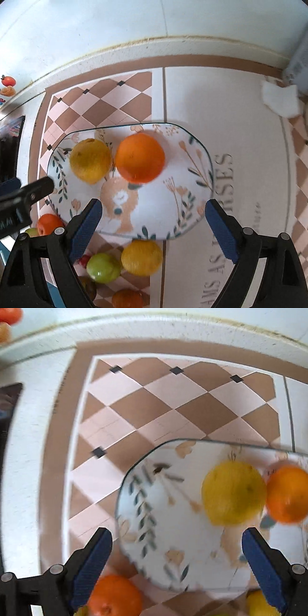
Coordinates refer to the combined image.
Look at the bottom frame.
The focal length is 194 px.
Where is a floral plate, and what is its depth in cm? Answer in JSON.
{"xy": [171, 534], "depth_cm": 20.2}
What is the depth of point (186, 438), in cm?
22.1
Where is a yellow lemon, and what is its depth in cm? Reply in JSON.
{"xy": [233, 492], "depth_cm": 15.4}
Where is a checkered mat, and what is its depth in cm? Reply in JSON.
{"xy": [174, 401], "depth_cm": 22.5}
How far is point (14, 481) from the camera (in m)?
0.206
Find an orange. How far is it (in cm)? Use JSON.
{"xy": [289, 494], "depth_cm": 16.6}
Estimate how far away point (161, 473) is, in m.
0.203
